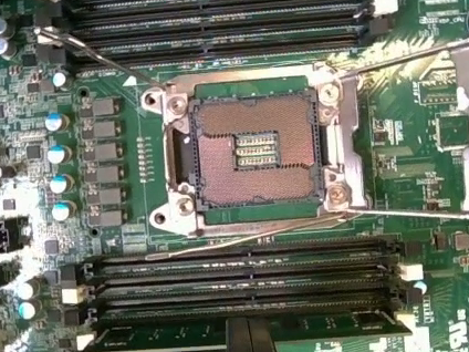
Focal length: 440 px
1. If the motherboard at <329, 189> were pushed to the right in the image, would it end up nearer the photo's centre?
no
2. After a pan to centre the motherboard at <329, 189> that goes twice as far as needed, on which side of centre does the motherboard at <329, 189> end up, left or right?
left
